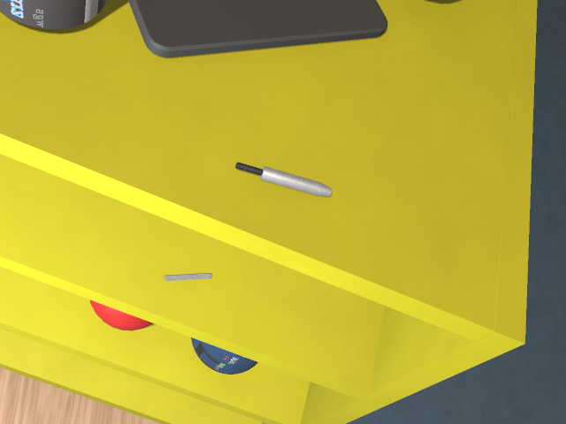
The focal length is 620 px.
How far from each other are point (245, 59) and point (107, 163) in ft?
0.355

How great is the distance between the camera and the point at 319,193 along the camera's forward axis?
32.1 centimetres

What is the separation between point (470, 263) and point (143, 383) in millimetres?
467

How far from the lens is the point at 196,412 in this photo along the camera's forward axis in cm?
69.5

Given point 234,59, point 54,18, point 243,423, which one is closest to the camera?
point 54,18

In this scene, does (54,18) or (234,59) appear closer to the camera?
(54,18)

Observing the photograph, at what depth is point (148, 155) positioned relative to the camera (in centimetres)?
30.4

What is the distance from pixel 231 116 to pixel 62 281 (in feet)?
0.581

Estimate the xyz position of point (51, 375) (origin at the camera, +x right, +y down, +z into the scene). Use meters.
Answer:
(-0.250, 0.177, 0.664)

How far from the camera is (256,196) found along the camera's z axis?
1.028 feet

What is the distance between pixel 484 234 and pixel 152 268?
22.6 centimetres

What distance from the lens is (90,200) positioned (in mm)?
447

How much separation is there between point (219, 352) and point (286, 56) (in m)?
0.271

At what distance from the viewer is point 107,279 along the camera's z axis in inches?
16.66

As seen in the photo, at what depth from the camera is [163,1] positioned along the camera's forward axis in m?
0.345

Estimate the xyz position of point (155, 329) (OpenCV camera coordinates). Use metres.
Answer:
(-0.118, 0.109, 0.570)

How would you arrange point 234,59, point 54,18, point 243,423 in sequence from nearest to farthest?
1. point 54,18
2. point 234,59
3. point 243,423

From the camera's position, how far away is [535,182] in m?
2.019

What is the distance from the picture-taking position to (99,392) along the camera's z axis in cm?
67.1

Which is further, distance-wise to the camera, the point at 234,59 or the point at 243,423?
the point at 243,423

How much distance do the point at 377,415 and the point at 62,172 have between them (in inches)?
51.67

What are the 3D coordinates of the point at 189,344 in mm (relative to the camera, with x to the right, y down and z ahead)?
(-87, 123, 574)
